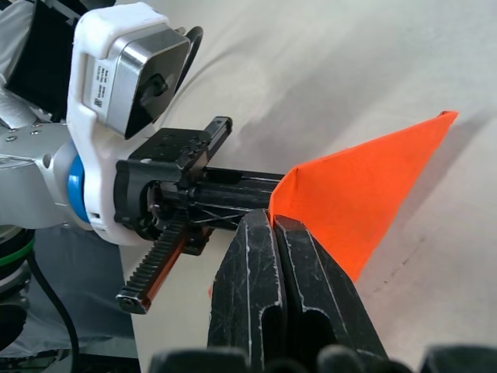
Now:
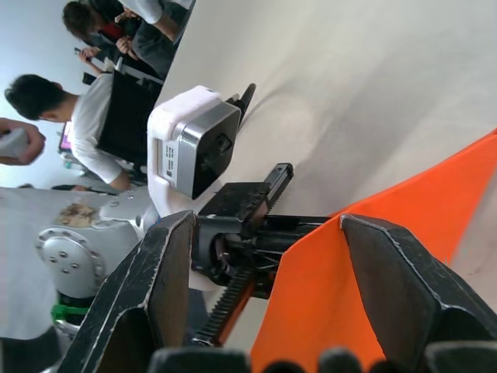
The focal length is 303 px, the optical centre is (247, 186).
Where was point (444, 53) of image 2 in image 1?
[406, 36]
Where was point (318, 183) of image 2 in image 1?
[263, 147]
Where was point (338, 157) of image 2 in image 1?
[288, 124]
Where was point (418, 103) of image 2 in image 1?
[374, 81]
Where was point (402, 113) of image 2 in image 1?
[358, 88]
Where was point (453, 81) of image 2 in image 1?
[410, 64]
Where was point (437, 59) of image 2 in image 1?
[399, 41]
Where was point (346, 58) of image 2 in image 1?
[310, 25]
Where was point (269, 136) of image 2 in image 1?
[216, 94]
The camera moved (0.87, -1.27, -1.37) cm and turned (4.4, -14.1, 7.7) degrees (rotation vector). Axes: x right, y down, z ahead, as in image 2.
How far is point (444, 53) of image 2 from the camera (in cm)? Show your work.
In image 1: (406, 36)
Lens distortion: small
Corrected for the turn = (406, 36) rotated by (-4.4, 14.1, -7.7) degrees = (483, 14)
Parallax in x = 483 - 444 = 39 px
Pixels from centre = 483 - 247 = 236 px
Depth = (focal length * move right - pixels from centre * move ahead) / parallax = (303 * 0.87 - 236 * (-1.37)) / 39 = (263.61 - (-323.32)) / 39 = 586.93 / 39 = 15.0 cm
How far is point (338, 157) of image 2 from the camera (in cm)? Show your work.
In image 1: (288, 124)
Lens distortion: small
Corrected for the turn = (288, 124) rotated by (-4.4, 14.1, -7.7) degrees = (359, 135)
Parallax in y = 135 - 157 = -22 px
Pixels from centre = 135 - 186 = -51 px
Depth = (focal length * move down - pixels from centre * move ahead) / parallax = (303 * (-1.27) - (-51) * (-1.37)) / (-22) = (-384.81 - 69.87) / (-22) = -454.68 / (-22) = 20.7 cm
